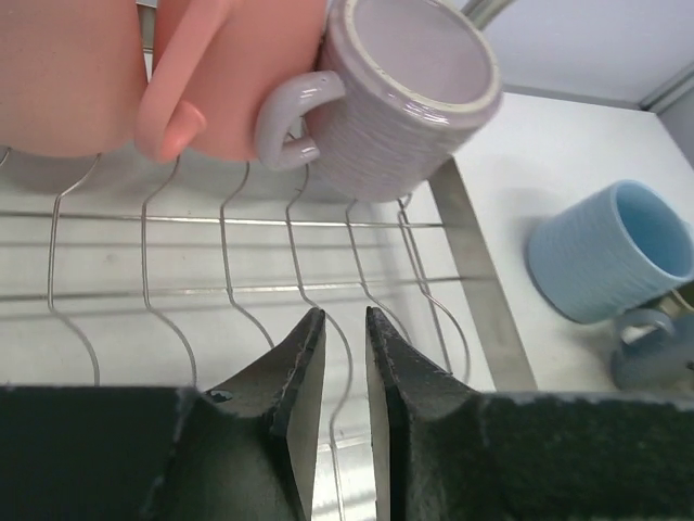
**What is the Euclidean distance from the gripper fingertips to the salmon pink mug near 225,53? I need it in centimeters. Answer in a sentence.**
It measures 12.6 centimeters.

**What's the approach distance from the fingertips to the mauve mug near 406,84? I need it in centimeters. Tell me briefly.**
Roughly 11.8 centimeters.

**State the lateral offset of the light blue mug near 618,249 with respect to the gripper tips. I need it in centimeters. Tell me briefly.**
Roughly 19.8 centimeters right.

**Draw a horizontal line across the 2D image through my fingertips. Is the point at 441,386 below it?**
Yes.

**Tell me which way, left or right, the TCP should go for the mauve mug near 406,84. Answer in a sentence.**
The answer is right.

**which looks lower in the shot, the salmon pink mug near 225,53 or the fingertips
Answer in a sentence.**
The fingertips are lower in the shot.

